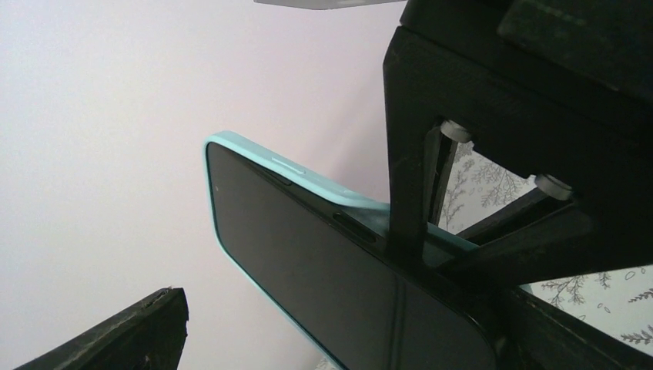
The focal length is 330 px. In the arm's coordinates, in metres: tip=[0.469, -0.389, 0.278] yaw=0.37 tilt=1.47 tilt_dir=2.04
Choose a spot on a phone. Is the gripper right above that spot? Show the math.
Phone: at (375, 319)
Where the gripper would land: (386, 340)
Offset right in the picture ≈ 0.000 m
Offset up in the picture ≈ 0.005 m
Picture right, in the arm's axes = (cos(yaw), sin(yaw)) = (cos(0.37), sin(0.37)) = (0.932, 0.362)
Picture up, in the arm's axes = (-sin(yaw), cos(yaw)) = (-0.362, 0.932)
Move = offset right × picture right + offset up × picture up = 0.000 × (0.932, 0.362) + 0.005 × (-0.362, 0.932) = (-0.002, 0.005) m
New position = tip + move = (0.469, -0.389) + (-0.002, 0.005) = (0.467, -0.384) m
Distance to move = √((-0.002)² + 0.005²) = 0.005 m
Lined up (within 0.02 m)? 0.005 < 0.02, so yes
